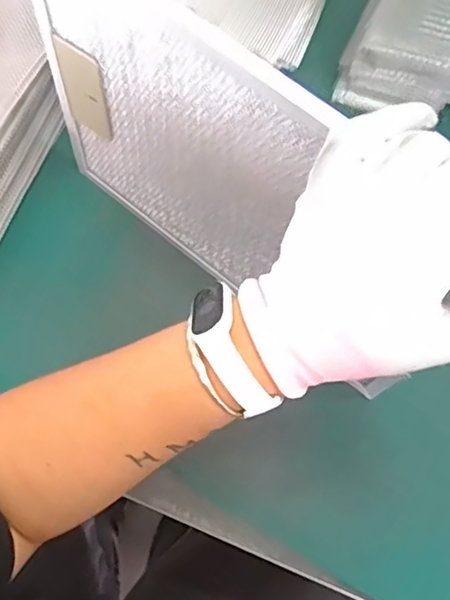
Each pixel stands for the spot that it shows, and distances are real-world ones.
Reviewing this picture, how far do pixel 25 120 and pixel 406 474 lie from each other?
55.0 centimetres

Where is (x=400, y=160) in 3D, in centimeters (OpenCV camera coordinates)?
(7.4, -5.9, 26.2)

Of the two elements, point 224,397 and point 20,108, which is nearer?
point 224,397

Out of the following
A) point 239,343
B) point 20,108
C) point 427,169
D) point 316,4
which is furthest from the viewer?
point 316,4

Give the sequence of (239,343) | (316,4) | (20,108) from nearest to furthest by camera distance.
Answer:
(239,343) < (20,108) < (316,4)

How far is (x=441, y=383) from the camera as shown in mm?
697

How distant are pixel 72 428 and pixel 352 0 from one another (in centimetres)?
57.1

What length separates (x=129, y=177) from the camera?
0.506m

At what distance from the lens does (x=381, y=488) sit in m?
0.692

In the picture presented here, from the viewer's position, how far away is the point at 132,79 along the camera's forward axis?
15.12 inches

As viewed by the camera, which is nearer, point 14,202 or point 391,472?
point 14,202

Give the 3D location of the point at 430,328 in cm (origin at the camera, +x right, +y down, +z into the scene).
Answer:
(9.6, 1.4, 28.8)

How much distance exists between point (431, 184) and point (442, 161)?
1.3 cm

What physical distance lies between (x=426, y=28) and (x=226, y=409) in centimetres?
43.5

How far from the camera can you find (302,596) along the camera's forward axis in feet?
1.931

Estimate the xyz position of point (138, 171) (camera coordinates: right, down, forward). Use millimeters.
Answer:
(-72, -104, 485)

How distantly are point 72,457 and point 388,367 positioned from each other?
0.584 ft

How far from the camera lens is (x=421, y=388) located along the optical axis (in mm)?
708

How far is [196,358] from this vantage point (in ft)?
1.015

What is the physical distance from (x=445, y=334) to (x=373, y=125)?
0.338 feet

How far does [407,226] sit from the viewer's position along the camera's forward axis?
26.7cm

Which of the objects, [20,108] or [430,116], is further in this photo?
[20,108]

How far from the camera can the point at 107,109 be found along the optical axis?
0.441 meters
